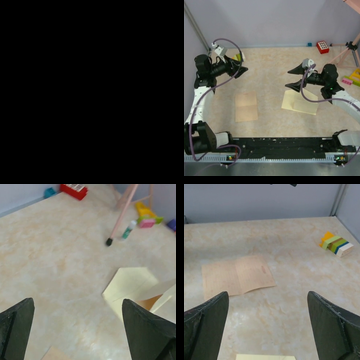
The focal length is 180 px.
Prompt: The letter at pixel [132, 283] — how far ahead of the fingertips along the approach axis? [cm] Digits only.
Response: 26.9

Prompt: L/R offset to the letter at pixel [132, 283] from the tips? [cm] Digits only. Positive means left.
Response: -17.4

